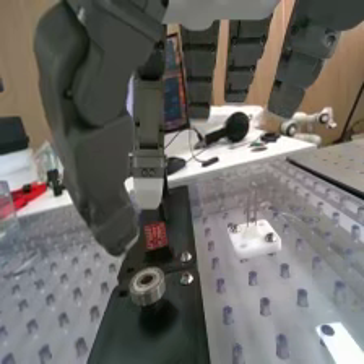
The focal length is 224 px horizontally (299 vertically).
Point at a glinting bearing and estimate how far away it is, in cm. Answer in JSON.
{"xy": [146, 286], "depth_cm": 14.1}
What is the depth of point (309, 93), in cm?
256.3
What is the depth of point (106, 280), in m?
0.201
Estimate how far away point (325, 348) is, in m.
0.113
